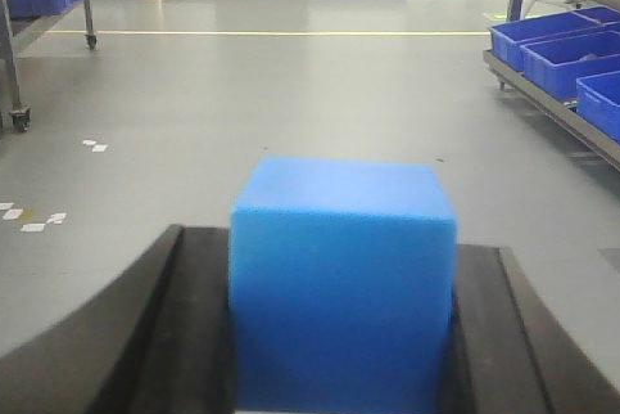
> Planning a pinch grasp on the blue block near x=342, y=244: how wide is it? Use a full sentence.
The physical width of the blue block near x=342, y=244 comes out to 3.3 cm.
